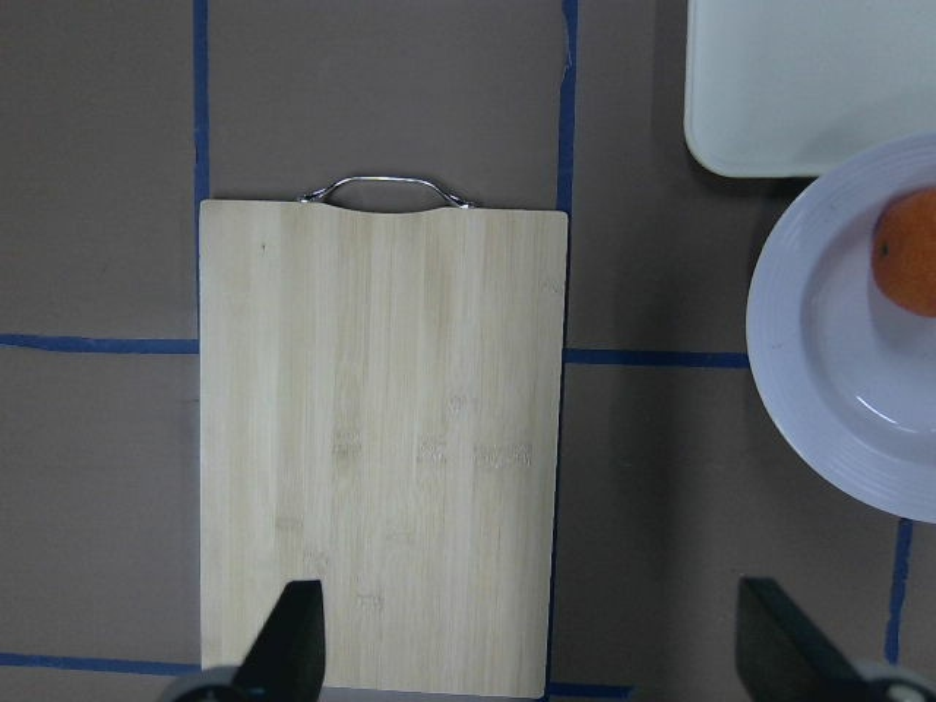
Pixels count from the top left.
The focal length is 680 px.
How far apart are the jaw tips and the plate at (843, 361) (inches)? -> 14 in.
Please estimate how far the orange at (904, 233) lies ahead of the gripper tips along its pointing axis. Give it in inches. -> 9 in.
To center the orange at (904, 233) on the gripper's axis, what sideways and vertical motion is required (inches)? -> 9 in right, 4 in up.
